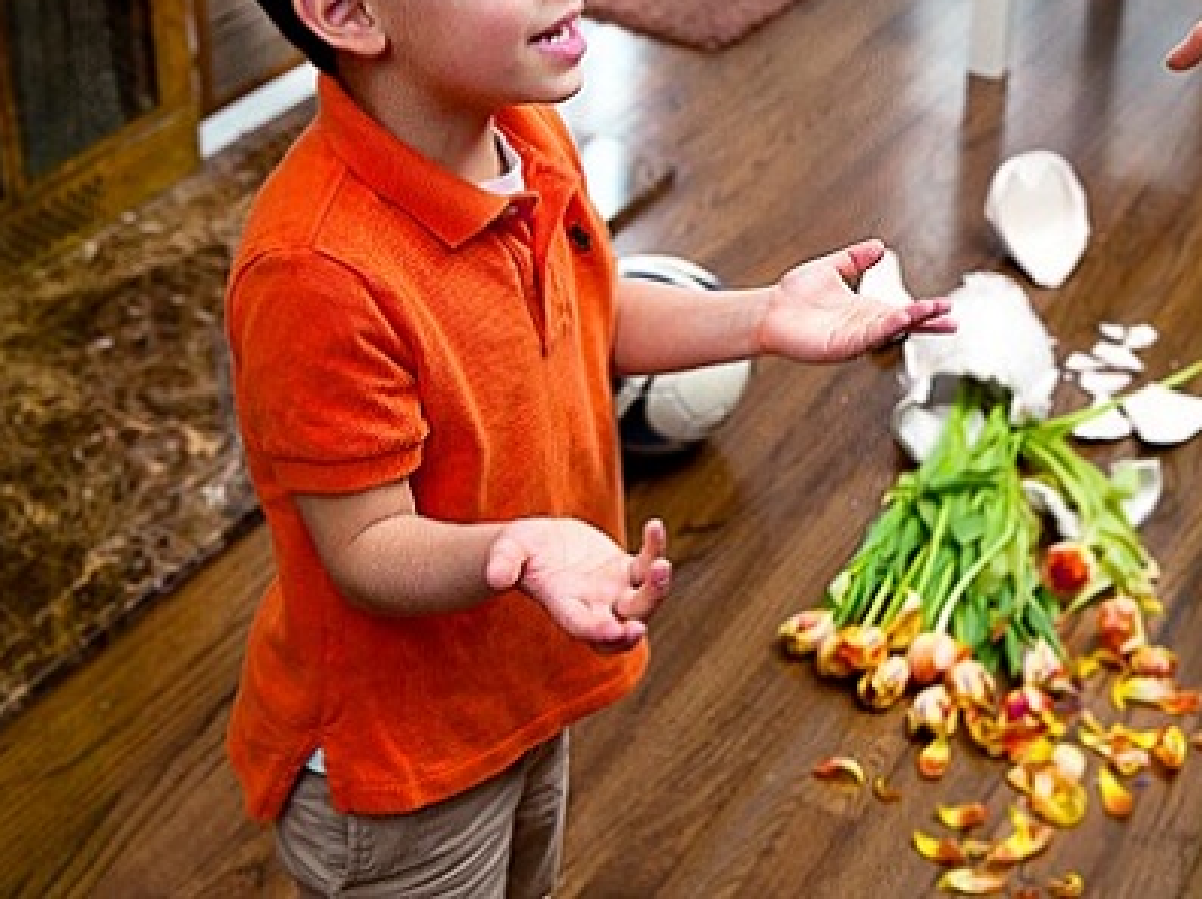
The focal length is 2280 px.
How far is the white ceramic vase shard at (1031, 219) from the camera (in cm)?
282.6
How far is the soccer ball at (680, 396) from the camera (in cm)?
234.0
